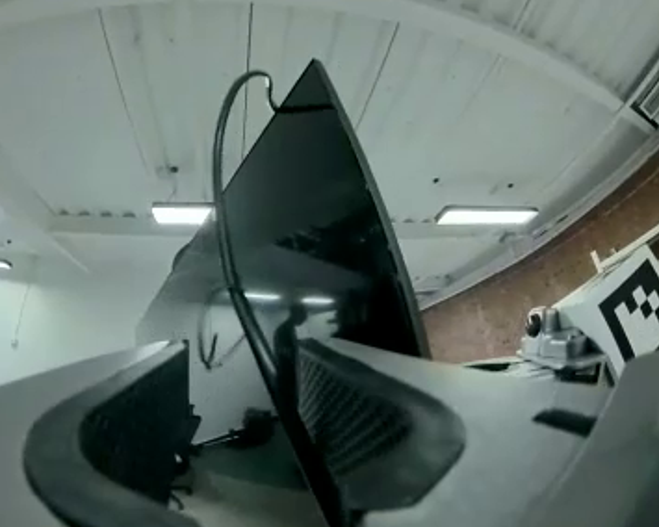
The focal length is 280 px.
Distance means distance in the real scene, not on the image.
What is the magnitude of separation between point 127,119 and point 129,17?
66.4 cm

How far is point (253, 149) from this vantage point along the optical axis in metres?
0.249

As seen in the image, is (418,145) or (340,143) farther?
(418,145)

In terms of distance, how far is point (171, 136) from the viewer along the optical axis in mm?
1453

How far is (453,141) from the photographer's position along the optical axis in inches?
80.05

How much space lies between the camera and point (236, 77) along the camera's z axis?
121.2 centimetres

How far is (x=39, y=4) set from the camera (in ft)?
1.294

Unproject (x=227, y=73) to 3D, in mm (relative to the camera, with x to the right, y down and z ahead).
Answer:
(-489, -994, 1177)

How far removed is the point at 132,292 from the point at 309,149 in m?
3.811

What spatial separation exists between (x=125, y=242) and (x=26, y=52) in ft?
7.482

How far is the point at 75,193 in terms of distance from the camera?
5.573 feet

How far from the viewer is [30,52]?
624mm

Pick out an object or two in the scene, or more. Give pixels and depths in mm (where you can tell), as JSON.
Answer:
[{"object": "screen", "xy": [322, 223], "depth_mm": 166}, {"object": "cable", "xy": [223, 223]}]

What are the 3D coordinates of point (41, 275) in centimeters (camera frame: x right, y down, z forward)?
(-379.4, 36.7, 255.7)

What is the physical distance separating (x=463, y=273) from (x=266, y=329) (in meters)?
5.528

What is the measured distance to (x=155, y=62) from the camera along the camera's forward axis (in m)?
0.979

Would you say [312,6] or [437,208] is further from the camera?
[437,208]

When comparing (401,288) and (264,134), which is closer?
(401,288)
